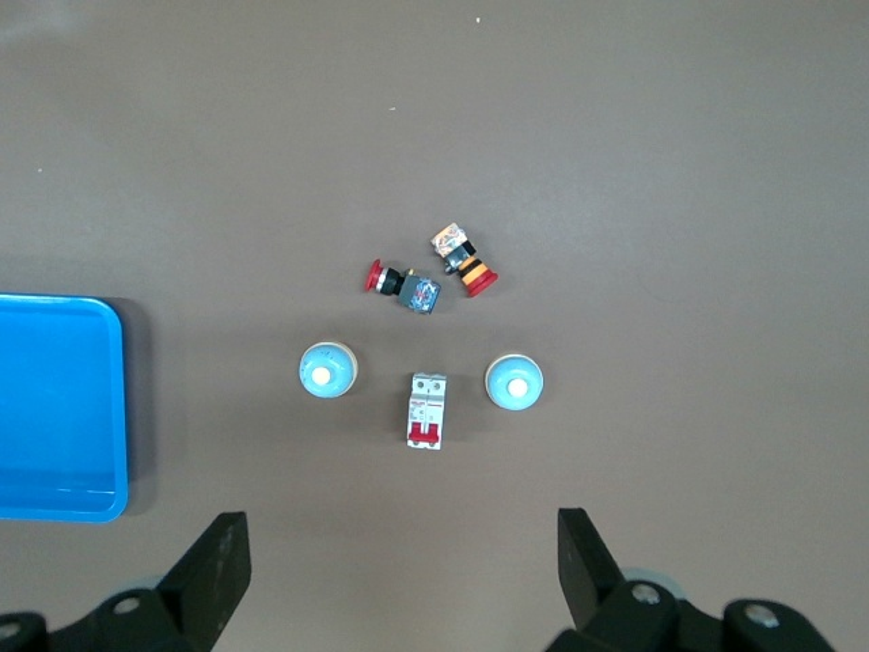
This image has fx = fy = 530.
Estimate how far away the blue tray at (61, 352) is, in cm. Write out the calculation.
Actual span ≈ 25.9 cm
Opposite edges: (63, 298), (63, 520)
Span in the image = 520 − 298 = 222 px
Distance = focal length × actual span / span in the image = 530 × 25.9 / 222 = 61.8 cm
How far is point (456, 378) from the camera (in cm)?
60.0
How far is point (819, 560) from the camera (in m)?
0.607
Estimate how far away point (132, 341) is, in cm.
60.8
